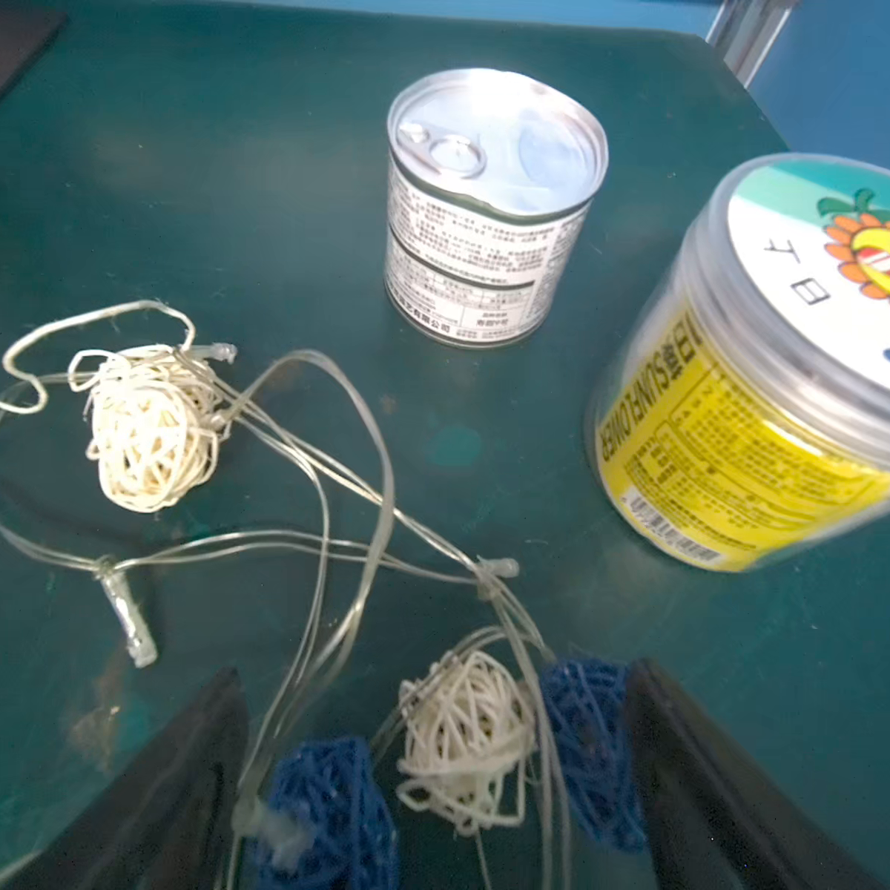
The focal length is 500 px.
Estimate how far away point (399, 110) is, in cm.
17.4
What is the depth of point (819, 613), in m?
0.169
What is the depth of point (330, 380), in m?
0.191
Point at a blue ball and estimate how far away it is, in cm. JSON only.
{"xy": [331, 765], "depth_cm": 11.4}
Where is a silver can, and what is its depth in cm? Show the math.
Position in the image: (495, 146)
Opposite edges: (388, 206), (587, 209)
Size in pixels = √((587 − 388)² + (209 − 206)²) = 199 px
True size ≈ 6.8 cm
Depth = focal length × true size / size in pixels = 500 × 6.8 / 199 = 17.1 cm
